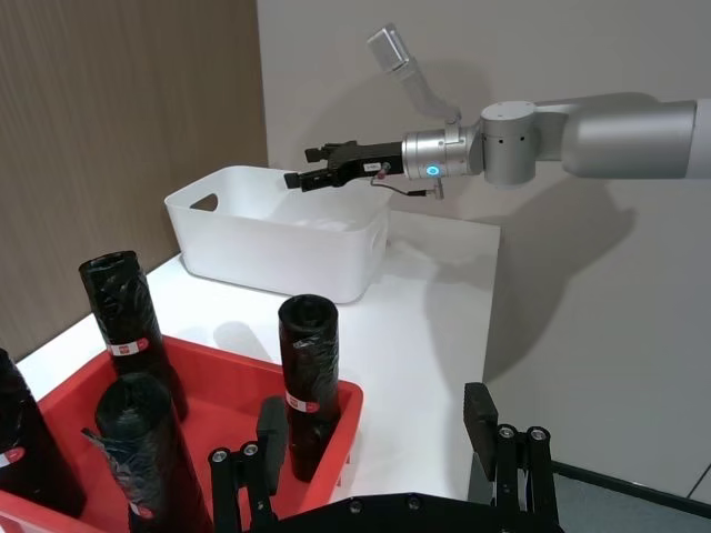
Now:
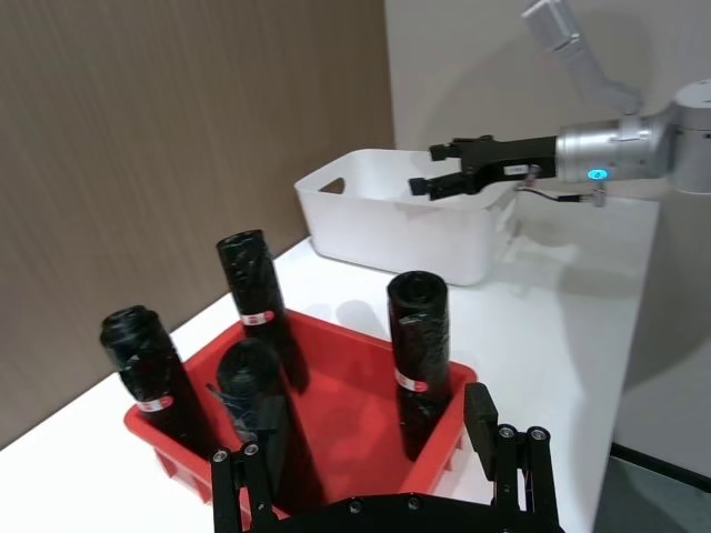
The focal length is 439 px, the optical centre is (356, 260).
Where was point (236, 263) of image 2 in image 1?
[105, 289]
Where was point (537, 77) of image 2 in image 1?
[401, 109]
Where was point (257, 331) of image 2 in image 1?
[129, 362]
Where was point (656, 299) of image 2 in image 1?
[498, 308]
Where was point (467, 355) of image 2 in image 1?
[350, 372]
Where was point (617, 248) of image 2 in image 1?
[469, 265]
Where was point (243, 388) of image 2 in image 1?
[130, 429]
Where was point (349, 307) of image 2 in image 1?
[227, 328]
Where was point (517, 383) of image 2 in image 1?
[394, 394]
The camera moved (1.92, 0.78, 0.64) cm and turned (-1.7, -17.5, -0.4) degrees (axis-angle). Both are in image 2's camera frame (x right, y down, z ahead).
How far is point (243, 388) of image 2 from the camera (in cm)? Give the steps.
Same point in image 1: (130, 429)
Lens distortion: small
Without the rotation = (130, 429) rotated by (1.7, 17.5, 0.4) degrees = (281, 398)
Shift in x = 281 - 243 = 38 px
Pixels from centre = 281 - 356 = -75 px
Depth = (focal length × move right - pixels from centre × move ahead) / shift = (439 × 1.92 - (-75) × 0.64) / 38 = (842.88 - (-48)) / 38 = 890.88 / 38 = 23.4 cm
